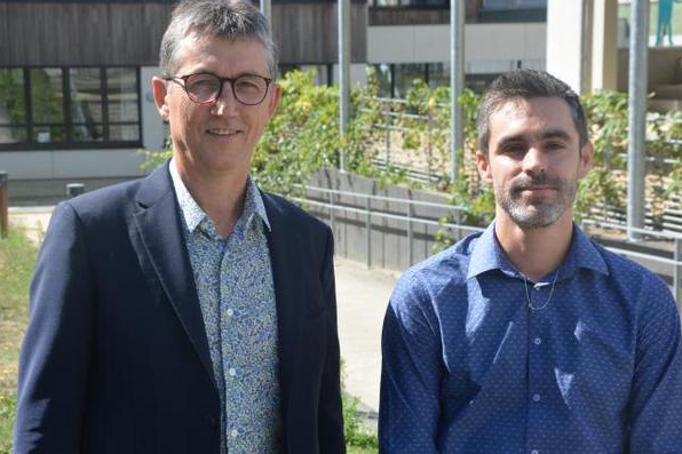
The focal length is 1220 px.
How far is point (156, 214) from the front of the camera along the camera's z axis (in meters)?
2.86

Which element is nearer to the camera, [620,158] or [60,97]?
[620,158]

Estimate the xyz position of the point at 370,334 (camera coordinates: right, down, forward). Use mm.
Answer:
(251, 925, 10506)

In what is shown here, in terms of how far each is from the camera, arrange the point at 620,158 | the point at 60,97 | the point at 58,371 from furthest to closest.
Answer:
the point at 60,97, the point at 620,158, the point at 58,371

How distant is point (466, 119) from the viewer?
506 inches

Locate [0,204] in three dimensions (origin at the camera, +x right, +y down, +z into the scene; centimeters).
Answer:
(-454, -31, 1620)

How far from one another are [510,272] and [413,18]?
3297cm

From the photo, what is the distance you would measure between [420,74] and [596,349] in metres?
32.3

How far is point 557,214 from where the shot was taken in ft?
9.66

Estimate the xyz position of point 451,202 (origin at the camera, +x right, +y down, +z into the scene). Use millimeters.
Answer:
(1138, -248, 12643)

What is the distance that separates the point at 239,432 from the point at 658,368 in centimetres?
101

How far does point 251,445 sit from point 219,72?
34.6 inches

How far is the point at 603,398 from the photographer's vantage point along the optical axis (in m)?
2.90

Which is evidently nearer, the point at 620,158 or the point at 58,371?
the point at 58,371

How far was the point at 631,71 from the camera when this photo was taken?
392 inches

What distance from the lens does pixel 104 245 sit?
277 cm

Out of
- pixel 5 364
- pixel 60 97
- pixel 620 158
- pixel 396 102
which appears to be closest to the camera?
pixel 5 364

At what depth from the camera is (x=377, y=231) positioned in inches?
571

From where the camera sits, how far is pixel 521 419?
2907 millimetres

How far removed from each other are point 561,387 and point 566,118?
0.65 metres

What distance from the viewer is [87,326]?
272cm

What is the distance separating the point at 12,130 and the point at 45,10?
9.72 ft

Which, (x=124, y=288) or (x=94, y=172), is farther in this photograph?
(x=94, y=172)
